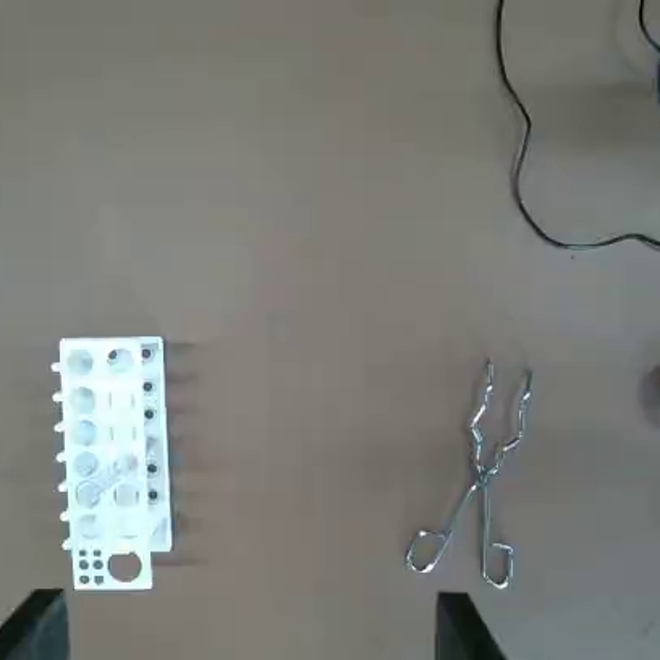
- depth to the white plastic tube rack at (110, 461): 54.8cm
- side shift to align with the white plastic tube rack at (110, 461): left: 15.4cm
